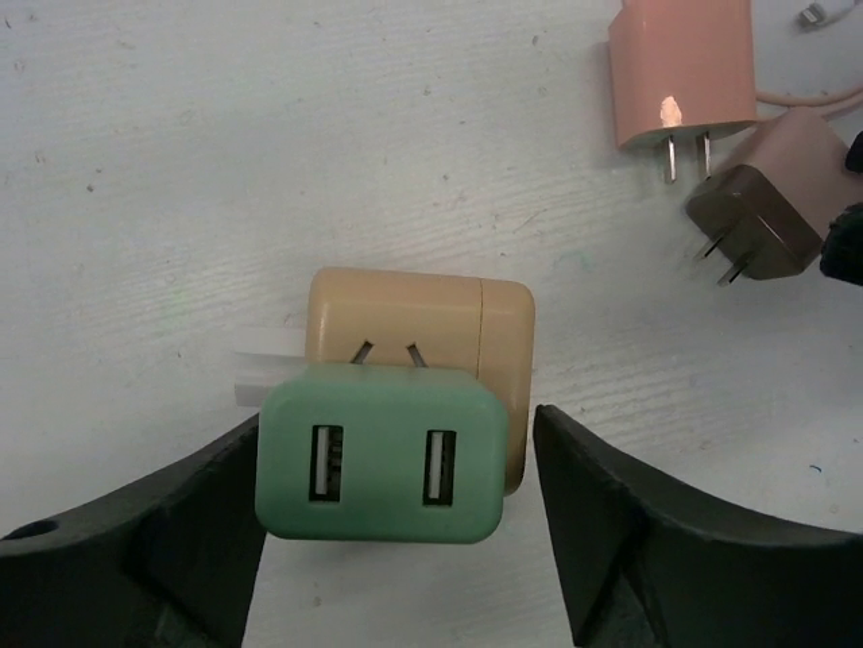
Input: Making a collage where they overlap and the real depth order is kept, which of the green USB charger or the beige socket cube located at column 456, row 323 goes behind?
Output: the beige socket cube
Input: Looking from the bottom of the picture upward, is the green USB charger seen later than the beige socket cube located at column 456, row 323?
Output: no
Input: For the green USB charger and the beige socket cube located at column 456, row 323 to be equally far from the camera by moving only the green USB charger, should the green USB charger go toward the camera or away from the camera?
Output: away from the camera
